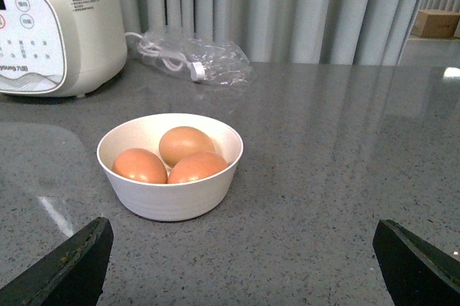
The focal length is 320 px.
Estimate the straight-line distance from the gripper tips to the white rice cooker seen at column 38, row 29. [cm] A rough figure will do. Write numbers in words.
Forty centimetres.

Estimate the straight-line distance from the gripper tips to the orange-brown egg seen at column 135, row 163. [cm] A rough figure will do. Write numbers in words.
Sixteen centimetres.

